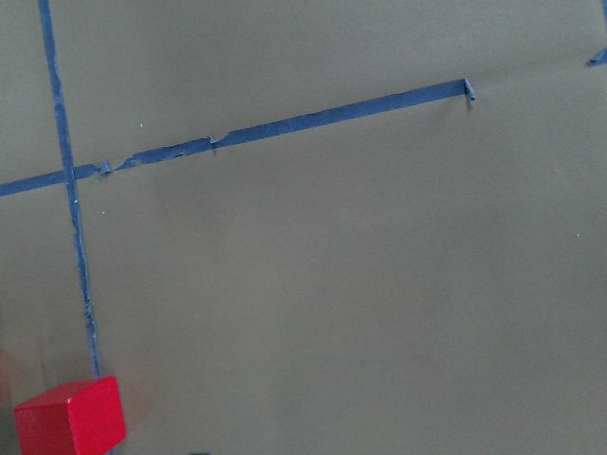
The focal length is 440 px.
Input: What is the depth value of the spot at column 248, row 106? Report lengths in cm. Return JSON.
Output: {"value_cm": 32.1}
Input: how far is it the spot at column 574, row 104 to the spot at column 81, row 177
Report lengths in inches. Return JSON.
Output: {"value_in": 14.1}
